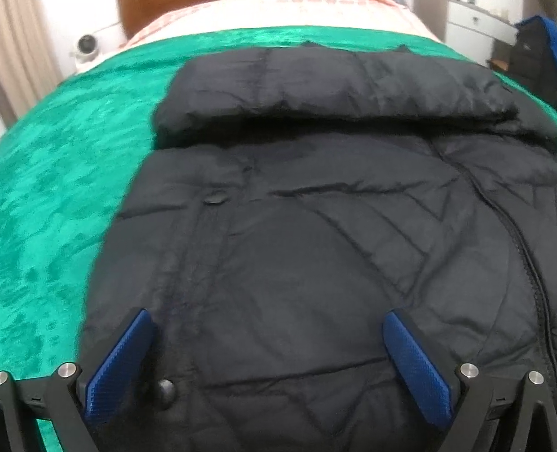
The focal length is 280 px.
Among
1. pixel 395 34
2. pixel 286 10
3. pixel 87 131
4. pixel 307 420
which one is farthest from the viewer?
pixel 286 10

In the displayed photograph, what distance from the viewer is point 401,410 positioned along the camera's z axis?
0.241 feet

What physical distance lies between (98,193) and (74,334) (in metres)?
0.14

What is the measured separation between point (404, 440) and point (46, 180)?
1.289 ft

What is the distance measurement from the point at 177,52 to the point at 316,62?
531mm

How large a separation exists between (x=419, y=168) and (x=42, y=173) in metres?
0.41

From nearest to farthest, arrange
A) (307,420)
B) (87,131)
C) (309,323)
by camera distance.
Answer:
1. (307,420)
2. (309,323)
3. (87,131)

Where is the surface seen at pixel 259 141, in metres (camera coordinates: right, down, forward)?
(-0.014, -0.063, 0.197)

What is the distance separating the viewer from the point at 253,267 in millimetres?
123

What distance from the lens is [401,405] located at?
0.07 meters

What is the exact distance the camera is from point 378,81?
0.673 ft

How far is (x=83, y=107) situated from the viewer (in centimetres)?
39.1

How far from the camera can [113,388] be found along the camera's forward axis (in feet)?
0.21

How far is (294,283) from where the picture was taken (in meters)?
0.12

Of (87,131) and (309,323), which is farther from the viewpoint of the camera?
(87,131)

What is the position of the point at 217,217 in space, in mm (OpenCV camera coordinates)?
(-32, -5, 143)

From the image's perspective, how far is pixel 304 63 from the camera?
22.1 centimetres

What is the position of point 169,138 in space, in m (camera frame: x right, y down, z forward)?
(-0.086, -0.070, 0.199)

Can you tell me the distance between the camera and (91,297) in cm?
11.5

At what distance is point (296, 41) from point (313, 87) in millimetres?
508

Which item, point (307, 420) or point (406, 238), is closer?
point (307, 420)

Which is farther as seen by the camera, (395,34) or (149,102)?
(395,34)
